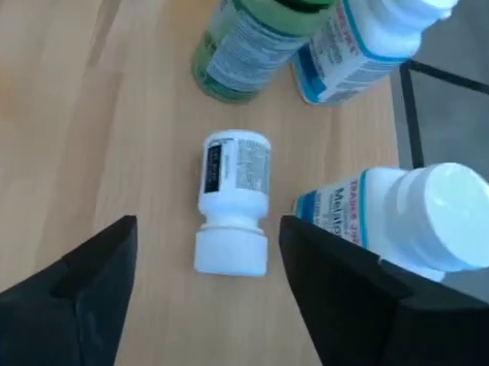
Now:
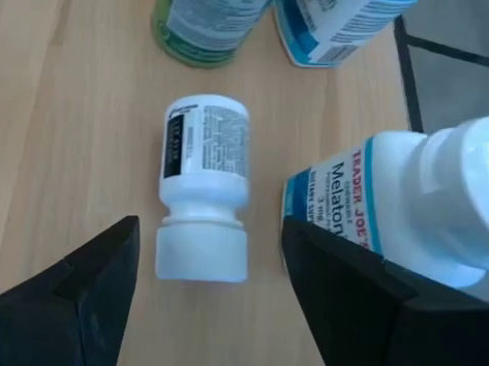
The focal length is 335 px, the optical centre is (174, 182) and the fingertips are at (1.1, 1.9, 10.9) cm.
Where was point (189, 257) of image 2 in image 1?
[222, 256]
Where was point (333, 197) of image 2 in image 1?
[334, 214]
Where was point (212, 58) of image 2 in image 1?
[241, 96]
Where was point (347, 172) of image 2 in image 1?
[346, 195]
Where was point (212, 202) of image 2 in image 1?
[241, 213]
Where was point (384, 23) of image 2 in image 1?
[380, 75]
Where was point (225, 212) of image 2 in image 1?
[250, 221]
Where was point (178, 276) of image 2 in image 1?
[213, 270]
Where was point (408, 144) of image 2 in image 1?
[392, 178]
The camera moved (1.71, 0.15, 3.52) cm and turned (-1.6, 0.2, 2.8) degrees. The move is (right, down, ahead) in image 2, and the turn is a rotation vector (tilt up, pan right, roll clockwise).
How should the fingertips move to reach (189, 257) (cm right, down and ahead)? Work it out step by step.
In image 1: (222, 256)
Lens distortion: small
Corrected for the turn = (222, 256) rotated by (1.6, -0.2, -2.8) degrees = (224, 244)
Parallax in x = 224 - 189 = 35 px
Pixels from centre = 224 - 174 = 50 px
Depth = (focal length · move right - pixels from centre · move ahead) / parallax = (335 · 1.71 - 50 · 3.52) / 35 = (572.85 - 176) / 35 = 396.85 / 35 = 11.3 cm
Right of the camera = (x - centre x) · depth / focal length = (189 - 174) · 11.3 / 335 = 0.5 cm
Down from the camera = (y - centre y) · depth / focal length = (257 - 182) · 11.3 / 335 = 2.5 cm
Offset = (right, down, depth) - fingertips = (0.5, 2.5, 11.3) - (1.1, 1.9, 10.9) = (-0.6, 0.6, 0.4) cm
Would closing now pinch that exact spot? yes
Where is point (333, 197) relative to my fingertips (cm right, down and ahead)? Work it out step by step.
In image 1: (334, 214)
Lens distortion: small
Corrected for the turn = (334, 214) rotated by (1.6, -0.2, -2.8) degrees = (333, 197)
Parallax in x = 333 - 333 = 0 px, too small to triangulate
Depth by eye ≈ 12.1 cm
Right of the camera = (x - centre x) · depth / focal length = (333 - 174) · 12.1 / 335 = 5.7 cm
Down from the camera = (y - centre y) · depth / focal length = (197 - 182) · 12.1 / 335 = 0.5 cm
Offset = (right, down, depth) - fingertips = (5.7, 0.5, 12.1) - (1.1, 1.9, 10.9) = (4.6, -1.4, 1.2) cm
Would closing now pinch that exact spot? no
